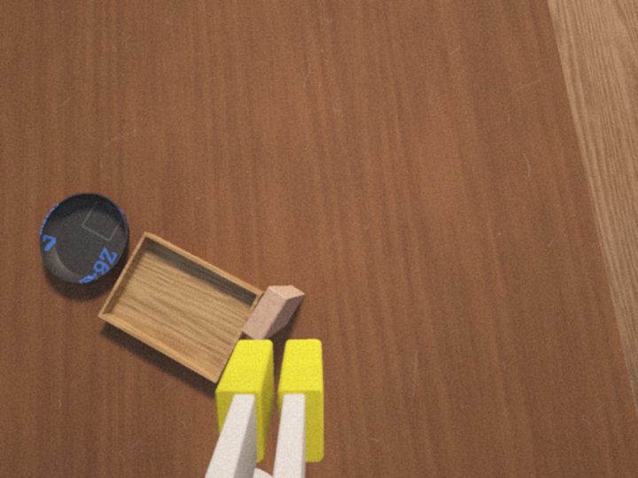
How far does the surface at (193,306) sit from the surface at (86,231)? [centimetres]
10.6 centimeters.
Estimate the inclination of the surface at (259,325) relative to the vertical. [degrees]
90 deg.
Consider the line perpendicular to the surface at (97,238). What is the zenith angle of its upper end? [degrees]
0 deg.
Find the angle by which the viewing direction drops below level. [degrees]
82 deg.
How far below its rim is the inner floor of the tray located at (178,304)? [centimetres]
0.9 centimeters.
